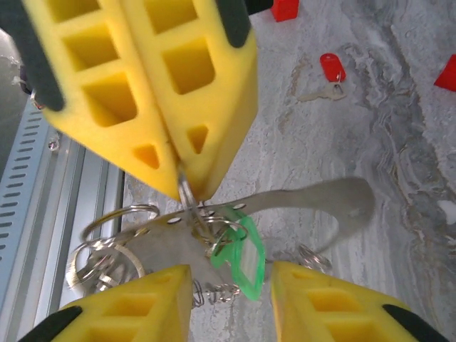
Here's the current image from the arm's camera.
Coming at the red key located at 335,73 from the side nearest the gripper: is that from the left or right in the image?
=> left
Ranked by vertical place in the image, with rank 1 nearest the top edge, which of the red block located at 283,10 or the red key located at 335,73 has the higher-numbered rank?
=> the red key
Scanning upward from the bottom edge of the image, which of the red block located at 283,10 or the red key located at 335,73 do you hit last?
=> the red block
